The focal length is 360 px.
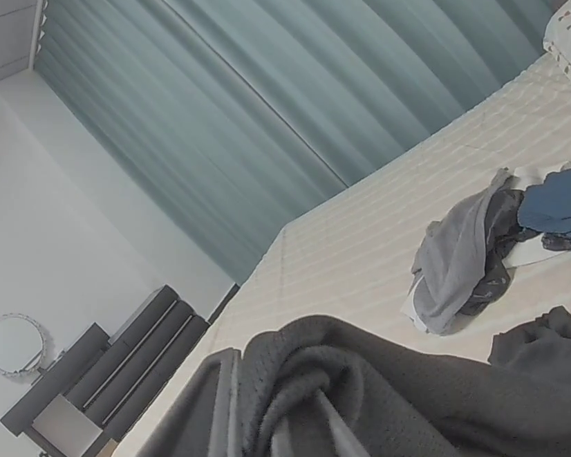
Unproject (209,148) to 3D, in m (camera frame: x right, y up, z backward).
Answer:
(-0.509, 0.531, -2.344)

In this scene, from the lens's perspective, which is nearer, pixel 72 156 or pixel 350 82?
pixel 350 82

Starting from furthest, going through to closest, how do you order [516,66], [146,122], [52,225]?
[52,225], [146,122], [516,66]

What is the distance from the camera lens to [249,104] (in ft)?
6.475

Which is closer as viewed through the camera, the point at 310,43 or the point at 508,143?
the point at 508,143

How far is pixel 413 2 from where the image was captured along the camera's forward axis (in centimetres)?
128.5

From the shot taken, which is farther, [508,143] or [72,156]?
[72,156]

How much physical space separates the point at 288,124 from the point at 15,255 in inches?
98.01

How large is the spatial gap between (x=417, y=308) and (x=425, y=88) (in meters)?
1.236

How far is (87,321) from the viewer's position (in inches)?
107.72

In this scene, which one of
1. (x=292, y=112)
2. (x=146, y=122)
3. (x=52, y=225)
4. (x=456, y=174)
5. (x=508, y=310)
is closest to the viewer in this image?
(x=508, y=310)

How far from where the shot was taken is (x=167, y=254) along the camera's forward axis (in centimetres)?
303.0

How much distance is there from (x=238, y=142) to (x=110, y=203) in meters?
1.395

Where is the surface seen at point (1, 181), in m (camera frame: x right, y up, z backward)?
(-2.514, 0.335, -2.572)

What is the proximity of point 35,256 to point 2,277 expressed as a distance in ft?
1.102

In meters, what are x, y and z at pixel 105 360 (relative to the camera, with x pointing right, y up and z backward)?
(-1.295, -1.018, -2.420)

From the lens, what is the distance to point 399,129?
5.566 feet

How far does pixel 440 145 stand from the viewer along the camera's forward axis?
1.209 metres

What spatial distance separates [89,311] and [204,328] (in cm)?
99.0

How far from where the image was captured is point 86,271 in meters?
2.843

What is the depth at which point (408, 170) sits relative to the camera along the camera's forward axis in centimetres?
128.8

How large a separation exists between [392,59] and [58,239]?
2.926 m

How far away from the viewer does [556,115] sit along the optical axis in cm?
74.4
